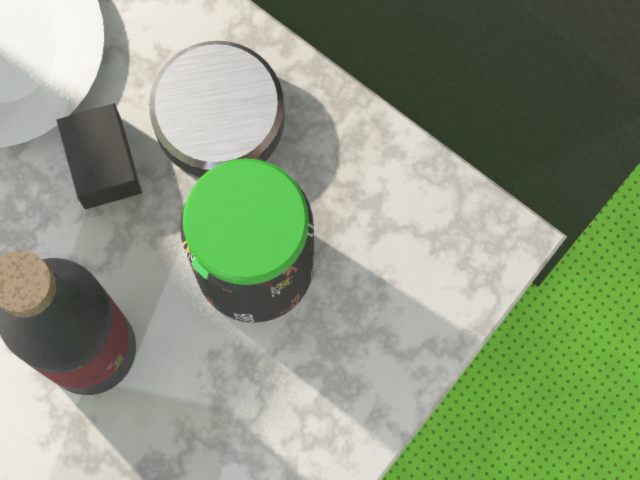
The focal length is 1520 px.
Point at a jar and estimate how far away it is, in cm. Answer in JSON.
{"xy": [249, 239], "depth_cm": 83.2}
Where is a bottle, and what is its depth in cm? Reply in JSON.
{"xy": [63, 323], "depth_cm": 78.3}
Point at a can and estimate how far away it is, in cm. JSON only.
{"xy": [216, 106], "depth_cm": 95.3}
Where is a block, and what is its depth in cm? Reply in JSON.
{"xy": [99, 156], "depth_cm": 94.7}
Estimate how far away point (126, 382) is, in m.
0.95
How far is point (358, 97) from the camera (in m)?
0.99
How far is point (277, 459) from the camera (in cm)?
94.2
